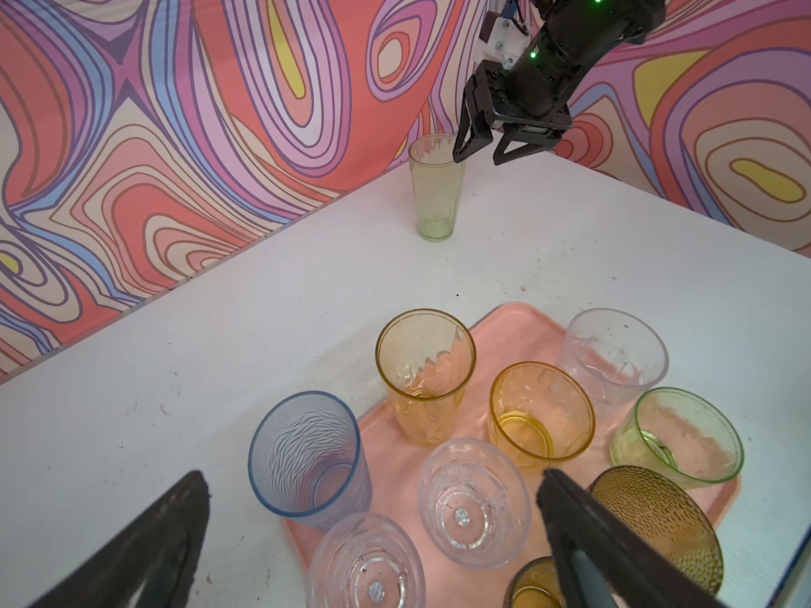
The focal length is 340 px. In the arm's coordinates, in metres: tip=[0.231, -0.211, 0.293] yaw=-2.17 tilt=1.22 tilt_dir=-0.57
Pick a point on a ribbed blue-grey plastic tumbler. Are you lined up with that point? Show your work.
Ribbed blue-grey plastic tumbler: pixel (304, 429)
Going straight down, the gripper lands at: (404, 591)
Gap right in the picture: about -0.076 m
Gap up in the picture: about 0.097 m
Picture right, in the arm's axes = (cos(yaw), sin(yaw)) = (cos(-2.17), sin(-2.17)) = (-0.564, -0.826)
Picture up, in the arm's axes = (-sin(yaw), cos(yaw)) = (0.826, -0.564)
Move = gap right * picture right + gap up * picture up = -0.076 * (-0.564, -0.826) + 0.097 * (0.826, -0.564) = (0.123, 0.008) m
Goal = tip + move = (0.231, -0.211) + (0.123, 0.008) = (0.354, -0.203) m
Distance to move = sqrt(0.123^2 + 0.008^2) = 0.123 m
Lined up (within 0.02 m)? 0.123 >= 0.02, so no
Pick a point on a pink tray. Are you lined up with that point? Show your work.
Pink tray: pixel (517, 334)
Going straight down, the gripper lands at: (404, 591)
Gap right in the picture: about 0.163 m
Gap up in the picture: about 0.240 m
Picture right, in the arm's axes = (cos(yaw), sin(yaw)) = (cos(-2.17), sin(-2.17)) = (-0.564, -0.826)
Picture up, in the arm's axes = (-sin(yaw), cos(yaw)) = (0.826, -0.564)
Move = gap right * picture right + gap up * picture up = 0.163 * (-0.564, -0.826) + 0.240 * (0.826, -0.564) = (0.106, -0.270) m
Goal = tip + move = (0.231, -0.211) + (0.106, -0.270) = (0.337, -0.481) m
Distance to move = sqrt(0.106^2 + (-0.270)^2) = 0.290 m
Lined up (within 0.02 m)? 0.290 >= 0.02, so no
